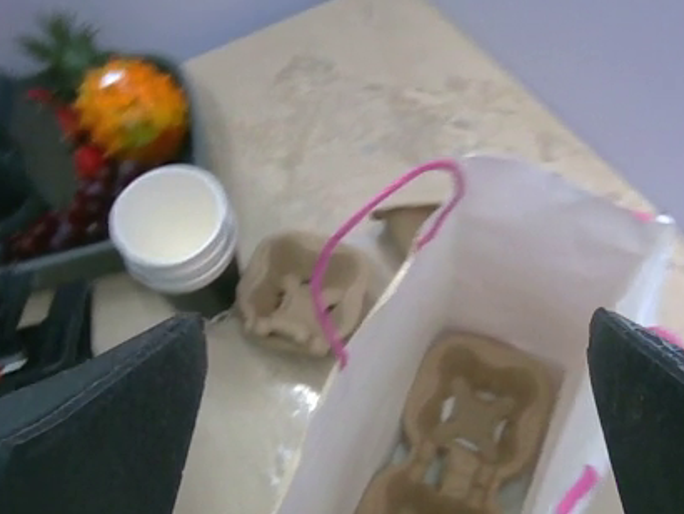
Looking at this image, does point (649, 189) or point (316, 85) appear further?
point (316, 85)

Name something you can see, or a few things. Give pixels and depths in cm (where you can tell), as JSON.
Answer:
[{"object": "pulp cup carrier", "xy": [457, 454], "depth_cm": 49.9}, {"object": "pink-and-white bag", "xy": [389, 396]}]

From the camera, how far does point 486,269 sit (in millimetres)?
443

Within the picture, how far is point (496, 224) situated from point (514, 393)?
0.198 meters

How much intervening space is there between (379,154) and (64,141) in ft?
1.346

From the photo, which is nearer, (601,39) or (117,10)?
(601,39)

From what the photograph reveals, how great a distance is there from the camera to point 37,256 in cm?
63.4

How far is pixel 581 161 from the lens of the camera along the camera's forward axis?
68.1 centimetres

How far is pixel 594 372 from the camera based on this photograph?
5.50 inches

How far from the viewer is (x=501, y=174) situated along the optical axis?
35.4 cm

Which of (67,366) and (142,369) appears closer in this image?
(142,369)

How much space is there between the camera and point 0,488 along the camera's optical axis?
77mm

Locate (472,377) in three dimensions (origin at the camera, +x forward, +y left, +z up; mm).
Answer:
(549, -111, -102)

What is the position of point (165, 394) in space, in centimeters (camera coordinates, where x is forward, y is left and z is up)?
(12.8, 3.3, -2.6)

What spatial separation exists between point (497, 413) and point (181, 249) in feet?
0.939

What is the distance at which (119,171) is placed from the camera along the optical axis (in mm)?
657

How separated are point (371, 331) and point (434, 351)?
0.749 ft

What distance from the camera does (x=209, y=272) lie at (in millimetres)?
523
